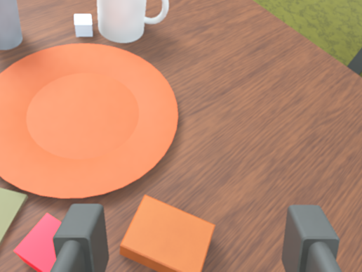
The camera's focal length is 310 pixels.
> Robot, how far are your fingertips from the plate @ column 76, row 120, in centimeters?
The gap is 33.2 centimeters.
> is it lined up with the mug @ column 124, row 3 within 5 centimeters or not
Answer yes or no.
No
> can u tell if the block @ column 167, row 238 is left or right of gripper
Easy: left.
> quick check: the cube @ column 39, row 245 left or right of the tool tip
I'd say left.
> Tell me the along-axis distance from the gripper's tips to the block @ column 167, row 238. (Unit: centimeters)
15.7 centimeters ahead.
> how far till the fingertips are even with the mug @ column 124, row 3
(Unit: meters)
About 0.393 meters along the axis.
